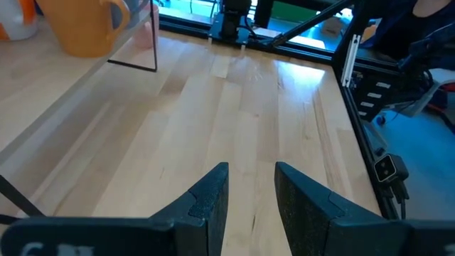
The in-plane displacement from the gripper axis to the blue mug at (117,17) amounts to 18.0 centimetres left and 9.9 centimetres up.
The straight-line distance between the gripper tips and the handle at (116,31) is 34.1 centimetres.
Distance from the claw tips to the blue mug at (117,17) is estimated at 35.1 centimetres.
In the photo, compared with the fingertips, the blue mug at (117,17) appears higher.
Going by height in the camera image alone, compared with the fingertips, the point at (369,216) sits lower.
